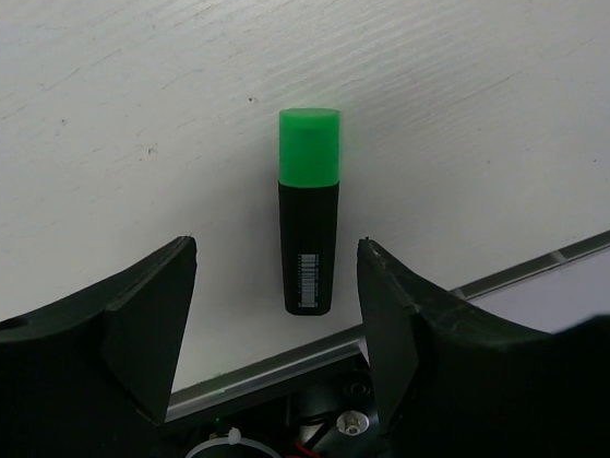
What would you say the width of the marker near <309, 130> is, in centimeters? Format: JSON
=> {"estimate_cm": 2.6}
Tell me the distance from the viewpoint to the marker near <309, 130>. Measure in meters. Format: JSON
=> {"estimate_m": 0.180}
